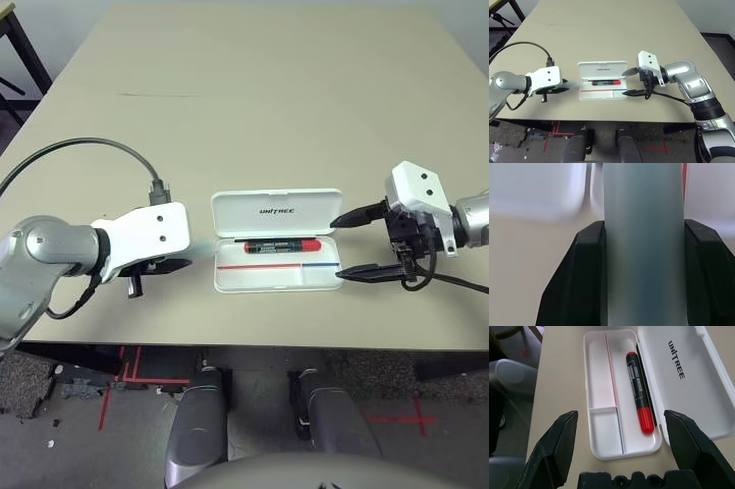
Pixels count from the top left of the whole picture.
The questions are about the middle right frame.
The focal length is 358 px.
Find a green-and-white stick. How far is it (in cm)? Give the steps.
Location: (644, 192)
Edges: (606, 238), (683, 234)
Apparent size = sqrt((683 - 606)**2 + (238 - 234)**2) = 77 px
Physical size ~ 2.3 cm
Distance from the camera = focal length * physical size / apparent size = 358 * 2.3 / 77 = 10.7 cm
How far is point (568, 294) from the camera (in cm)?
8.1
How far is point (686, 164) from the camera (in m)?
0.181
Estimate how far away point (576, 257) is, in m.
0.093
